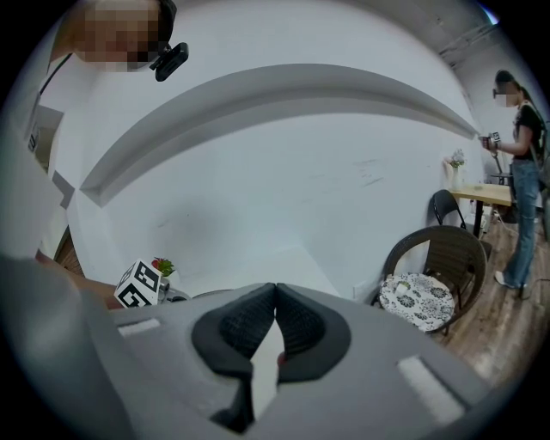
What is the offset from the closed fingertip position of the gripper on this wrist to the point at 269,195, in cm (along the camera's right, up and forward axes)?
(-2.1, 15.2, 43.1)

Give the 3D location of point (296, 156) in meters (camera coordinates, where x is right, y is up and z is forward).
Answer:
(0.085, 0.266, 0.519)

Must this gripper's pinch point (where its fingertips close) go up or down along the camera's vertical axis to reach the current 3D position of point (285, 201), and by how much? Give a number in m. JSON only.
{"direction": "up", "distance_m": 0.128}

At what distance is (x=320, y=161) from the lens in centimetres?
52.9

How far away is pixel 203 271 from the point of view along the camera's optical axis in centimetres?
57.1

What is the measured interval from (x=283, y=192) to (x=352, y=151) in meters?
0.398

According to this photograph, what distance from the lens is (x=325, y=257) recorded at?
601 mm

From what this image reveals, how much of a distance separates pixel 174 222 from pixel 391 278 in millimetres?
1199

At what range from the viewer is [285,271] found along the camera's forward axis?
43.0cm

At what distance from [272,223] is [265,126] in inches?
16.78

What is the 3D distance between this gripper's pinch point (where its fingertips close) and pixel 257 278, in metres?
0.359

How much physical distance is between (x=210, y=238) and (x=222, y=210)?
0.456 feet

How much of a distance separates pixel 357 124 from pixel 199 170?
2.614ft

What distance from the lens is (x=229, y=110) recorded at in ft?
1.527

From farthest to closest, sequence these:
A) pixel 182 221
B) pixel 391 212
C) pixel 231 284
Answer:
pixel 391 212 → pixel 182 221 → pixel 231 284

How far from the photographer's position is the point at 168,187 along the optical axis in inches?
19.68

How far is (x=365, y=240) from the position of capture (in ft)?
1.982

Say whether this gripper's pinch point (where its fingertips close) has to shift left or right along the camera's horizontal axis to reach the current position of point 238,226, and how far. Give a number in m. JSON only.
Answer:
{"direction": "left", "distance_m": 0.156}

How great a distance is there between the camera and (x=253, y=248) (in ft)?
1.869

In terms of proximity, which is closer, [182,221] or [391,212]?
[182,221]

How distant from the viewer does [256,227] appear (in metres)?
0.556

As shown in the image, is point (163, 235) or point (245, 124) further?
point (163, 235)

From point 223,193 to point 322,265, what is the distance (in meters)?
0.575

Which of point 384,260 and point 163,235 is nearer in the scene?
point 163,235

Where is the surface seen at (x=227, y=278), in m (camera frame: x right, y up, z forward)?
(-0.196, -0.238, 0.478)

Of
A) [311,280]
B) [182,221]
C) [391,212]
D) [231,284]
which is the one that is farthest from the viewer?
[391,212]

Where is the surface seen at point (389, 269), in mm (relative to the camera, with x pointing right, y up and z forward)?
(687, -305, 607)
